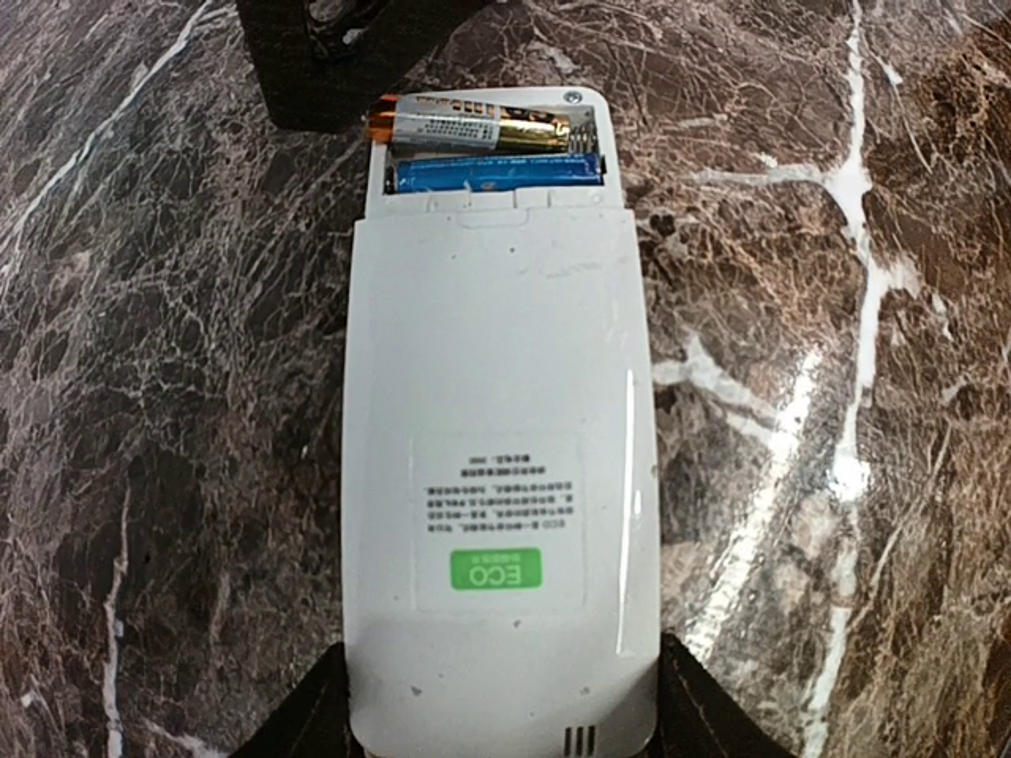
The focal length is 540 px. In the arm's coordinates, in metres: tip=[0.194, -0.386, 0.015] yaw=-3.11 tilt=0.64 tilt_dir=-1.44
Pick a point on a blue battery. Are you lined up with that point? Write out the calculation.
Blue battery: at (566, 169)
Going straight down, the gripper lands at: (505, 668)
Gap right in the picture ≈ 0.015 m
Gap up in the picture ≈ 0.097 m
Picture right, in the arm's axes = (cos(yaw), sin(yaw)) = (cos(-3.11), sin(-3.11)) = (-1.000, -0.032)
Picture up, in the arm's axes = (-sin(yaw), cos(yaw)) = (0.032, -1.000)
Move = gap right × picture right + gap up × picture up = 0.015 × (-1.000, -0.032) + 0.097 × (0.032, -1.000) = (-0.012, -0.097) m
Goal = tip + move = (0.194, -0.386) + (-0.012, -0.097) = (0.182, -0.483) m
Length of the move = √((-0.012)² + (-0.097)²) = 0.098 m
Lined up (within 0.02 m)? 0.098 ≥ 0.02, so no
